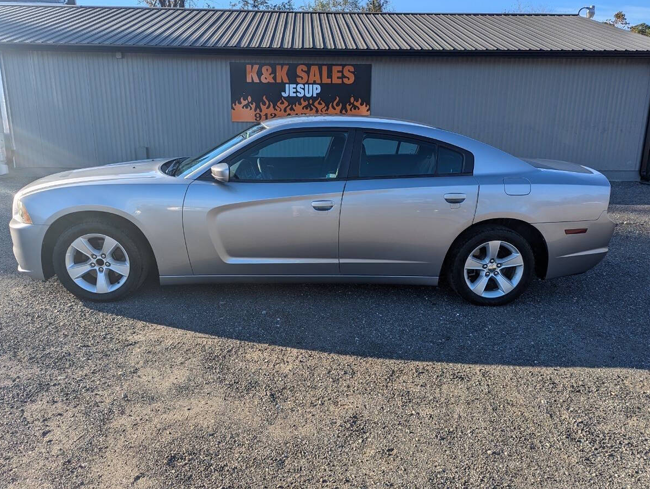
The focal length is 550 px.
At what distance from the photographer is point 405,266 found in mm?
4669

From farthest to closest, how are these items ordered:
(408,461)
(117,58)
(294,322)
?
(117,58) > (294,322) > (408,461)

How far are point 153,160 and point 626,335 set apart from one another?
4.57 meters

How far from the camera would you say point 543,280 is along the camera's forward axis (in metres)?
5.32

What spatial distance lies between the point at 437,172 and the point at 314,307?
5.07ft

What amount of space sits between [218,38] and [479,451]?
11115 mm

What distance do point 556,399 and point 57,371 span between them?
3.14 metres

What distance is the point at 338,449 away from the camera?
112 inches

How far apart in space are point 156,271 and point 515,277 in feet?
10.6

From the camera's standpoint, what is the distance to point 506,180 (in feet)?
15.2

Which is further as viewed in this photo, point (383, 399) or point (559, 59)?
point (559, 59)

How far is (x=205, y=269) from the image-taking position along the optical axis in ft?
14.9

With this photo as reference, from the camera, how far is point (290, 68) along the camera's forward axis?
11.8m

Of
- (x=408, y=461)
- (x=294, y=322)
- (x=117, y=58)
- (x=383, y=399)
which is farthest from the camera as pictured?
(x=117, y=58)

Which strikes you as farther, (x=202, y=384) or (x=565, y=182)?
(x=565, y=182)

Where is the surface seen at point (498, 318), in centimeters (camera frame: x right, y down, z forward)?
(143, 61, 457)

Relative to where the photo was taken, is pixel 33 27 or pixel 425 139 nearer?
pixel 425 139

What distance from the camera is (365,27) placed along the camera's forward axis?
13.7m

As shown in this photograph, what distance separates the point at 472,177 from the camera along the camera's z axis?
4630 mm

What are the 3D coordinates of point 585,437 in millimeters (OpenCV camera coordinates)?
(1401, 1039, 2985)

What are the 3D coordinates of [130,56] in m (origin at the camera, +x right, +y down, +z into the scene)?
(-4.10, -3.96, 11.65)

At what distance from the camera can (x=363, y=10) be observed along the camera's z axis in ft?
124

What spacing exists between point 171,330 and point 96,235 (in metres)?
1.08
